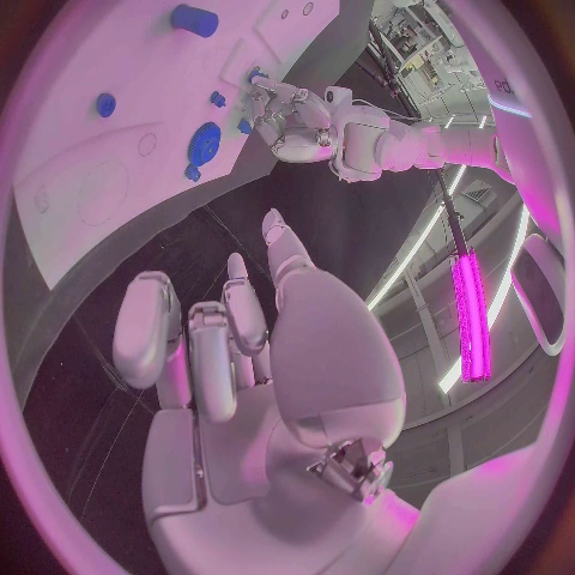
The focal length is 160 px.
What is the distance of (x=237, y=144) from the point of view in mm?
301

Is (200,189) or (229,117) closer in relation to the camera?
(229,117)

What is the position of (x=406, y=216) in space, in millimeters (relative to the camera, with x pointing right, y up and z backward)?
(1038, 472, -1067)

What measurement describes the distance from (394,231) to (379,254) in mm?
208

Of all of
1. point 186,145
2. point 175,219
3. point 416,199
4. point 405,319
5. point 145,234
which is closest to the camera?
point 186,145

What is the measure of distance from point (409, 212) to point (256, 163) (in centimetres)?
128.5

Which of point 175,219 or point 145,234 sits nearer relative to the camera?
point 145,234

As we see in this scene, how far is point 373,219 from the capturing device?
1.100m

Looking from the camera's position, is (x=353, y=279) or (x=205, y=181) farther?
(x=353, y=279)

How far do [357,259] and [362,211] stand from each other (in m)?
0.315

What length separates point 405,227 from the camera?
3.625 ft

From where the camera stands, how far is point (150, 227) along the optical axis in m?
0.221

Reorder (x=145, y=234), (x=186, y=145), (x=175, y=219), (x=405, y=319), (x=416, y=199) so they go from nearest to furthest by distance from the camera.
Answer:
(x=186, y=145) < (x=145, y=234) < (x=175, y=219) < (x=416, y=199) < (x=405, y=319)

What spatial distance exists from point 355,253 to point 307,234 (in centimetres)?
41.7

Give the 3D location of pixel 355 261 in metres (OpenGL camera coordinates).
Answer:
(0.598, 0.165, -1.244)

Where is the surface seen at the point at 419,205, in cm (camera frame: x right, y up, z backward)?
(117.7, 55.8, -102.1)

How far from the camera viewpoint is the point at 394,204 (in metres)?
1.036

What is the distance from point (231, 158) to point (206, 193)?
0.090 m

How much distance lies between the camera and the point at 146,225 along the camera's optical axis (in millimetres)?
209

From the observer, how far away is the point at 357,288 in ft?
4.404

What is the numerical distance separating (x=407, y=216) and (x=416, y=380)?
7.525 ft

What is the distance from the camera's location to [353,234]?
115.3cm

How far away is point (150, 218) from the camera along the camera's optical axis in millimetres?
208
